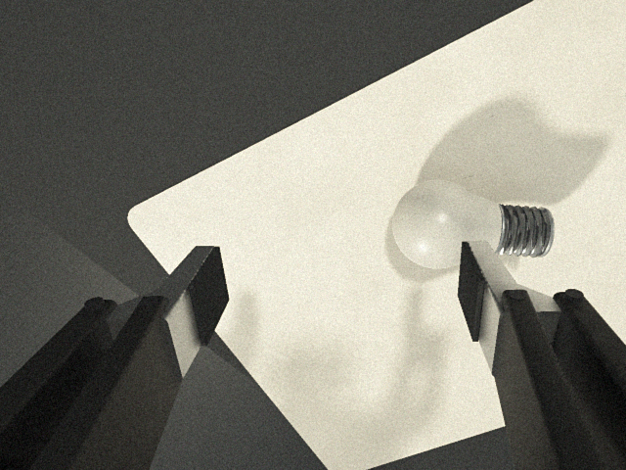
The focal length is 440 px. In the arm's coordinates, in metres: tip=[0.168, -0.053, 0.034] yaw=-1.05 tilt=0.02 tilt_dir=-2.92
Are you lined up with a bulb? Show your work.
Bulb: pixel (466, 217)
Where the gripper would land: (350, 186)
Offset right in the picture ≈ 0.054 m
Offset up in the picture ≈ -0.002 m
Picture right, in the arm's axes = (cos(yaw), sin(yaw)) = (cos(-1.05), sin(-1.05)) = (0.498, -0.867)
Picture up, in the arm's axes = (-sin(yaw), cos(yaw)) = (0.867, 0.498)
Move = offset right × picture right + offset up × picture up = 0.054 × (0.498, -0.867) + (-0.002) × (0.867, 0.498) = (0.025, -0.048) m
Target = tip + move = (0.168, -0.053) + (0.025, -0.048) = (0.193, -0.101) m
Length of the move = √(0.025² + (-0.048)²) = 0.054 m
Lined up (within 0.02 m)? 0.054 ≥ 0.02, so no
